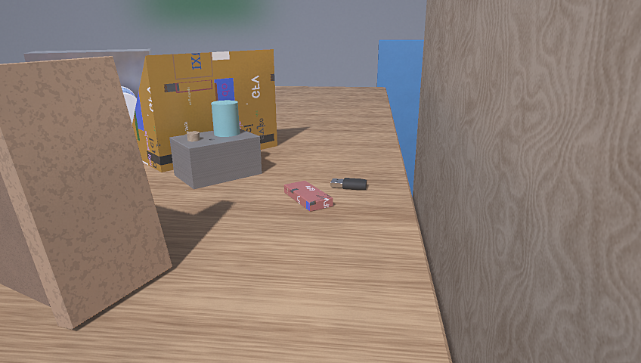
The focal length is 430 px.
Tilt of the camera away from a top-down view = 70°
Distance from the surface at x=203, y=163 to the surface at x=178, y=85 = 10.0cm
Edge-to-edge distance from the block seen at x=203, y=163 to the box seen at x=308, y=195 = 6.3cm
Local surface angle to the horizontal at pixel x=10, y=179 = 90°
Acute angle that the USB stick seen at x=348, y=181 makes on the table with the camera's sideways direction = 12°
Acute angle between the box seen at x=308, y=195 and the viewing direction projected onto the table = 30°
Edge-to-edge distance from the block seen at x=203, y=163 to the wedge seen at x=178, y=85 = 1.8cm
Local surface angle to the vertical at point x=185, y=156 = 0°
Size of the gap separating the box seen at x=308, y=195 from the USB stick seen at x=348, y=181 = 2.1cm
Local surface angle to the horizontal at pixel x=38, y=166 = 79°
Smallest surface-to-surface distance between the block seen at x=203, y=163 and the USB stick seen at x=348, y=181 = 8.2cm
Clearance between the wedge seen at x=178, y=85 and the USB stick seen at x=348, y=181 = 15.4cm
